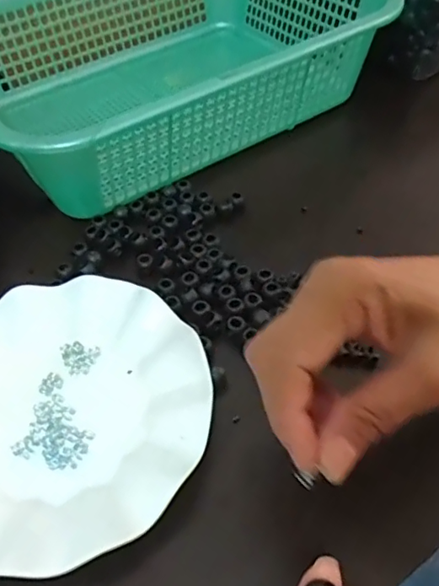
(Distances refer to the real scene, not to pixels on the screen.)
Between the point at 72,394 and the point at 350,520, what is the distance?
184 mm

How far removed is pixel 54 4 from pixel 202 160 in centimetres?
25.4

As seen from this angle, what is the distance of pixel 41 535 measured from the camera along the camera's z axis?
27.6 centimetres

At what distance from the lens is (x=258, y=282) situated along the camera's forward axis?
388 mm

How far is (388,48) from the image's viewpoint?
54.7 cm

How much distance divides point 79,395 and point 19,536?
89 millimetres

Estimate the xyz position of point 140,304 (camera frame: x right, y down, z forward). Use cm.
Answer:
(-5.5, 0.8, 36.6)

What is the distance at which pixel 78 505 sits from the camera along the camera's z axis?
28.9cm

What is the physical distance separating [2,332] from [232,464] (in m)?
0.18

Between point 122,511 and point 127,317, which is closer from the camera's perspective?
point 122,511

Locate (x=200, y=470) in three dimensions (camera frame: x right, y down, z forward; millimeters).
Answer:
(-11, 105, 314)

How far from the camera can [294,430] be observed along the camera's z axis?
21.2cm

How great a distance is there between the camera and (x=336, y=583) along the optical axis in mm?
215

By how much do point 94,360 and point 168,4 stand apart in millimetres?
464

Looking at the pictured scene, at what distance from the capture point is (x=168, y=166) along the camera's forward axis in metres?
0.45

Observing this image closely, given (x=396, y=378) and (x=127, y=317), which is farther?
(x=127, y=317)

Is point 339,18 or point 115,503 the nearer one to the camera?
point 115,503

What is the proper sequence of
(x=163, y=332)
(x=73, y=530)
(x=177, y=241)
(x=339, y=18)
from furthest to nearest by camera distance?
(x=339, y=18), (x=177, y=241), (x=163, y=332), (x=73, y=530)

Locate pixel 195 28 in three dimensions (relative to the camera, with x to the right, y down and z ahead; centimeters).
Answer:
(-2.9, -32.4, 64.8)

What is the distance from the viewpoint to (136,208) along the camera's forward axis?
445 mm

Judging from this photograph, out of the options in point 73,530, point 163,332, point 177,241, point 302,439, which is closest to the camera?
point 302,439

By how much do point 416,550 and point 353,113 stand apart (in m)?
0.49

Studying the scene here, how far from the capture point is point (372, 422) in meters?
0.21
